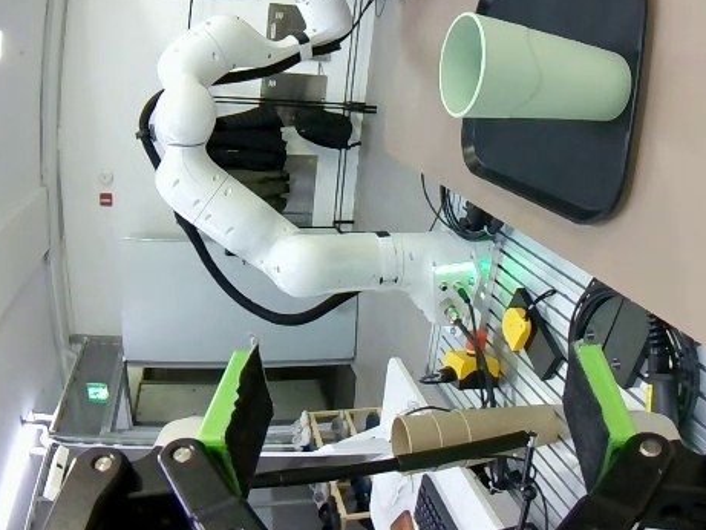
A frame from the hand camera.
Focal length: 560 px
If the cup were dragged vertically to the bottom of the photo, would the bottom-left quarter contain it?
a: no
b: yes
a
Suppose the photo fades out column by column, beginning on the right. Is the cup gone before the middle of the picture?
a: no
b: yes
b
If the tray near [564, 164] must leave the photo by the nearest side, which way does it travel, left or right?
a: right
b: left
a
